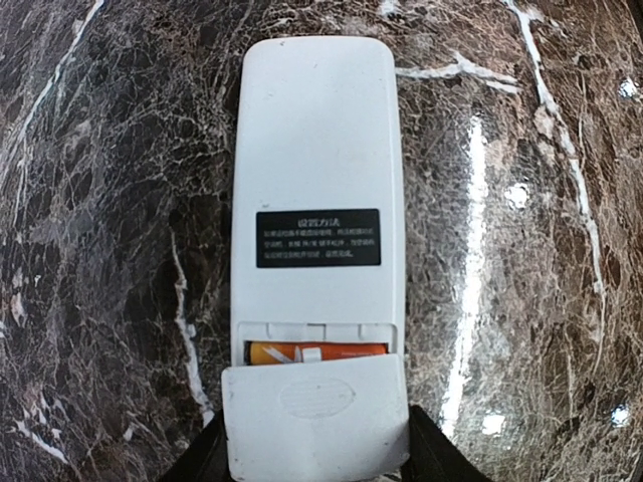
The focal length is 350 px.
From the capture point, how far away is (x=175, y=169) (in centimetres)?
12.4

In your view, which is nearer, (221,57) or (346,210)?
(346,210)

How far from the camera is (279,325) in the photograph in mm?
101

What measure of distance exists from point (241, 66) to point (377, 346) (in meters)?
0.117

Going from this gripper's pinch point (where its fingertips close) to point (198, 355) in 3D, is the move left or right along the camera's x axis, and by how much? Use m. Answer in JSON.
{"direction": "left", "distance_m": 0.045}

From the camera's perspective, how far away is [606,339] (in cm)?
10.9

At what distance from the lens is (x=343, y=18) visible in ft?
0.416

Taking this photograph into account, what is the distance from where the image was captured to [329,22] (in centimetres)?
12.7

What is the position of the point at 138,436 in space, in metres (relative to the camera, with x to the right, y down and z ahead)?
(-0.074, 0.081, 0.116)

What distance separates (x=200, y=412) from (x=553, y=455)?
152mm

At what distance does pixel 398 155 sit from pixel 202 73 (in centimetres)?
8.8

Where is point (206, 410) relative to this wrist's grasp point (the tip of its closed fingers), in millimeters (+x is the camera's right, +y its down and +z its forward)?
(-43, 10, 24)

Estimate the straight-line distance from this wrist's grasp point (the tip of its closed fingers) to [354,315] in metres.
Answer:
0.035

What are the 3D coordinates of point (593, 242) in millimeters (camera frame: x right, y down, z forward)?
(119, 0, 113)

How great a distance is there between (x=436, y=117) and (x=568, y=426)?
0.472 feet

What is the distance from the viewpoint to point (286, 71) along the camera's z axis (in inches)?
4.18

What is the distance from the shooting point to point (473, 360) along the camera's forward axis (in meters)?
0.112

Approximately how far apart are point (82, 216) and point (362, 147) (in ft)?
0.386

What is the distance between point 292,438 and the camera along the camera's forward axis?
0.078 m

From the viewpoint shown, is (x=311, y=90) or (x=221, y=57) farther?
(x=221, y=57)

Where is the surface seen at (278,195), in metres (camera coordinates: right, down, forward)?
(-0.010, -0.014, 0.103)

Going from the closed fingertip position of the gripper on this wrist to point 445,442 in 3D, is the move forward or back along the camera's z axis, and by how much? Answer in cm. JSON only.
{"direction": "back", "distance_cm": 2.4}

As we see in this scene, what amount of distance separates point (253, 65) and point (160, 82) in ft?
0.168

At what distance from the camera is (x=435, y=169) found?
119 millimetres
